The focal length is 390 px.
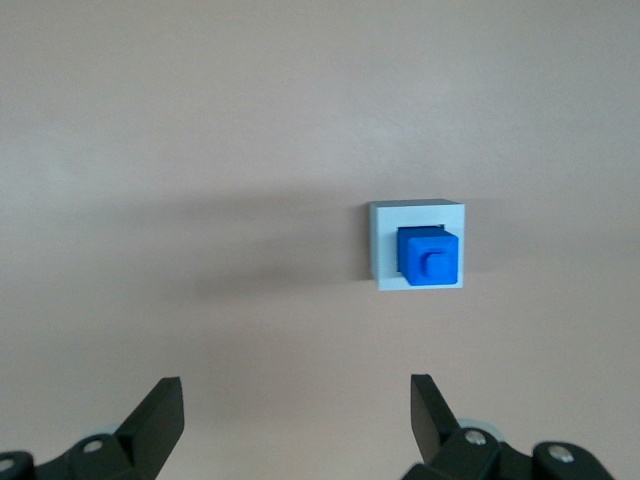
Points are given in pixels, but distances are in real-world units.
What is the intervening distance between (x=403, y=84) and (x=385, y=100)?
2.8cm

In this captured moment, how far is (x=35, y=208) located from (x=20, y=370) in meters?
0.230

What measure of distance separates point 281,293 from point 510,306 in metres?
0.299

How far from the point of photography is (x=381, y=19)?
44.0 centimetres

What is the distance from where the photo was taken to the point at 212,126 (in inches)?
18.30

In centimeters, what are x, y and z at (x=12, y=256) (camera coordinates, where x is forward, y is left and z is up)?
(49.7, 40.7, -2.1)

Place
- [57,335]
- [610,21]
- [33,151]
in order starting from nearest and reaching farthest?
1. [610,21]
2. [33,151]
3. [57,335]

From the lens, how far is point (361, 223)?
1.589 feet

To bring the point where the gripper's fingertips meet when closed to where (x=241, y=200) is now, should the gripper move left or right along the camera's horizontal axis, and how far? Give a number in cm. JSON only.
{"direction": "left", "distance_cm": 9.4}

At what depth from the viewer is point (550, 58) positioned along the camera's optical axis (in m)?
0.445

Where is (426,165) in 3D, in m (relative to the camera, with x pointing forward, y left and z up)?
(0.470, -0.124, 0.092)

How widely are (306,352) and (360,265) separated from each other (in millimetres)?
139

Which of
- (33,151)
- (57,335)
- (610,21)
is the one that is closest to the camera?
(610,21)

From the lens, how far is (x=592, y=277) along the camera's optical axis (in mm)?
491

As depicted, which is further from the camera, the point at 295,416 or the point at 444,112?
the point at 295,416

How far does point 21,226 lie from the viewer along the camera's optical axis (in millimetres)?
490

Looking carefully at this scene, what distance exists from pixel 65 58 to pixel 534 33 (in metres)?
0.550

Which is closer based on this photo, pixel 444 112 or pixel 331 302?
pixel 444 112

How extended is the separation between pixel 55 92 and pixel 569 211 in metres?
0.646

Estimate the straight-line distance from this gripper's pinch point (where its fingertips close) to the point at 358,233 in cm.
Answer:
34.1

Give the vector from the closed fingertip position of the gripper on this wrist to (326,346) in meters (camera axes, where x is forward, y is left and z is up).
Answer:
(0.358, -0.012, -0.088)

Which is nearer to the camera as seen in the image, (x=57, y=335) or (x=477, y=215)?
(x=477, y=215)

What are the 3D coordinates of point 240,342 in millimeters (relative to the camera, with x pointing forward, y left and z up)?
(515, 112, -136)

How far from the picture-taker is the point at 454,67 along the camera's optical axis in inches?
17.66

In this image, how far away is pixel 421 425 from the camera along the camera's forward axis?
12.5cm

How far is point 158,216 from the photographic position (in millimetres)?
486

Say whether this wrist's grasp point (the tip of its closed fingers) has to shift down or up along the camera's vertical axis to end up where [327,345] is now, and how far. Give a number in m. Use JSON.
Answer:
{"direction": "down", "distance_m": 0.086}
